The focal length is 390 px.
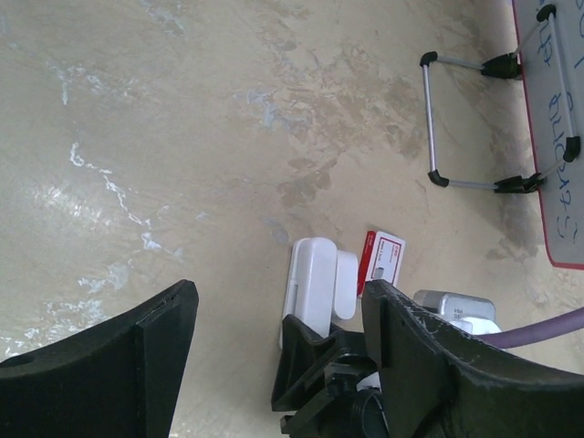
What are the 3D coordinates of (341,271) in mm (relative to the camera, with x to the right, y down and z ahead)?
(44, 47, 349)

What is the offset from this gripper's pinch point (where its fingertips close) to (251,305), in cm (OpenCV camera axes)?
(-3.3, 5.0, 20.2)

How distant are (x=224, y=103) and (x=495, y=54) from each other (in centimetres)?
37.5

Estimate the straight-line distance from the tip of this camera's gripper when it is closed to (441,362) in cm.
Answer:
7.9

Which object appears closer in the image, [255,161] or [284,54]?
[255,161]

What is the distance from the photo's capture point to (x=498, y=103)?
19.45 inches

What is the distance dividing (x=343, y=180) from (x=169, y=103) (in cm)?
17.9

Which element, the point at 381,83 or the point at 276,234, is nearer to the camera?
the point at 276,234

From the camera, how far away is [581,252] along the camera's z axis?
0.356 m

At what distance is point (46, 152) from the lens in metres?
0.306

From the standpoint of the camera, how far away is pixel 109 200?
31.8 cm

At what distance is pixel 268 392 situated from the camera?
1.140ft

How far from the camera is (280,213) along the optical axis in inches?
14.58

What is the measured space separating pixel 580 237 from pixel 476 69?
24.7 centimetres

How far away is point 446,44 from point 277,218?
0.312 m

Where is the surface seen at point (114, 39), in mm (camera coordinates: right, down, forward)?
(-149, -151, 334)

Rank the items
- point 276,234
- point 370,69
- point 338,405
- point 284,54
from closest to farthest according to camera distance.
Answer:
point 338,405 < point 276,234 < point 284,54 < point 370,69

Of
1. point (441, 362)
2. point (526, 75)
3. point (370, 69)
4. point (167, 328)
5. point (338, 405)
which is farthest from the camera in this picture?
point (526, 75)

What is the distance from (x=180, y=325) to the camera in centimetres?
12.7

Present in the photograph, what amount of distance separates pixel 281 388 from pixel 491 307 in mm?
166

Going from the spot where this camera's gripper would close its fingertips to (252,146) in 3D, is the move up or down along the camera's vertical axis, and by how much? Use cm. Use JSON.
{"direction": "up", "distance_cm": 9.4}

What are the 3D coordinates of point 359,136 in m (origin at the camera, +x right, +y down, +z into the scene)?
(0.071, -0.087, 0.412)

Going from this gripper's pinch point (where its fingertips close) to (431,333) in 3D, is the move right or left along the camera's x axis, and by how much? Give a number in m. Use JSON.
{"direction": "right", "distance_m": 0.036}

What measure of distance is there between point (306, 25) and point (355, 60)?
0.064m

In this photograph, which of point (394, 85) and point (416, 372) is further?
point (394, 85)

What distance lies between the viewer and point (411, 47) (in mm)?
452

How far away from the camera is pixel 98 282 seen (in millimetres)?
309
